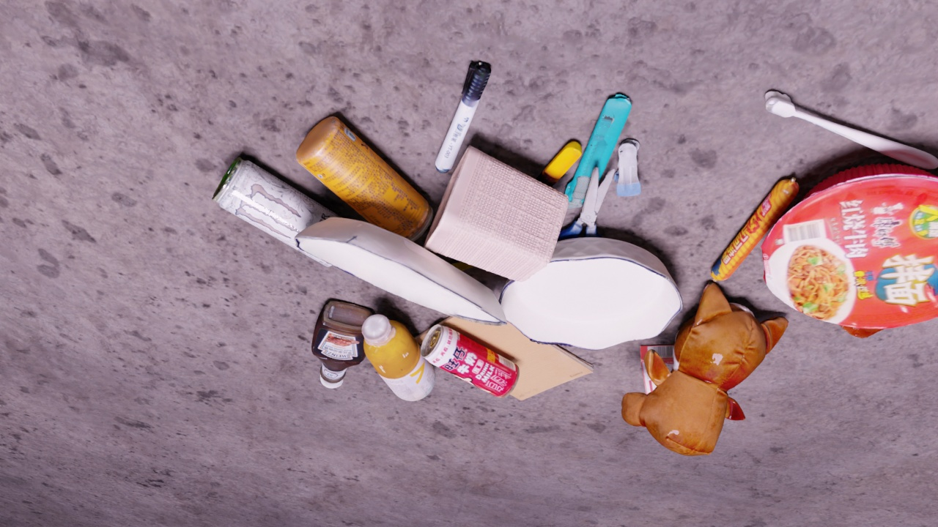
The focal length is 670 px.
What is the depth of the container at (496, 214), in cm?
65.7
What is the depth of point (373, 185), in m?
0.655
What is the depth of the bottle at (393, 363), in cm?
91.4
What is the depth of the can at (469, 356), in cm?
91.3
